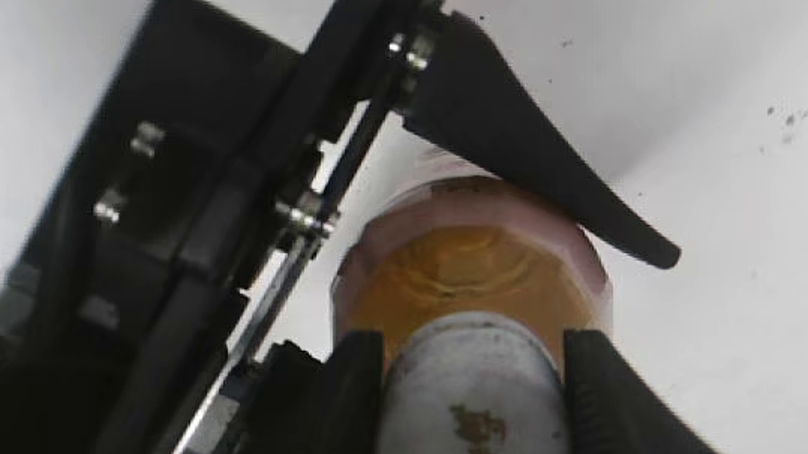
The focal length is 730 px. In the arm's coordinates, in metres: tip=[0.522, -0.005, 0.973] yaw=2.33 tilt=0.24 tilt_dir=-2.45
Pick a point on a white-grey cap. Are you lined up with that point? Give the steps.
White-grey cap: at (472, 429)
Spot straight below the gripper: (476, 390)
Offset right in the image: about -0.001 m
Offset up in the image: about 0.002 m
Image right, in the arm's axes = (cos(yaw), sin(yaw)) = (cos(2.33), sin(2.33)) = (-0.688, 0.725)
Image up, in the arm's axes = (-sin(yaw), cos(yaw)) = (-0.725, -0.688)
Move = offset right * image right + offset up * image up = -0.001 * (-0.688, 0.725) + 0.002 * (-0.725, -0.688) = (-0.001, -0.002) m
Goal = tip + move = (0.522, -0.005) + (-0.001, -0.002) = (0.521, -0.007) m
Length of the move = sqrt((-0.001)^2 + (-0.002)^2) = 0.002 m
Lined up (within 0.02 m)? 0.002 < 0.02, so yes
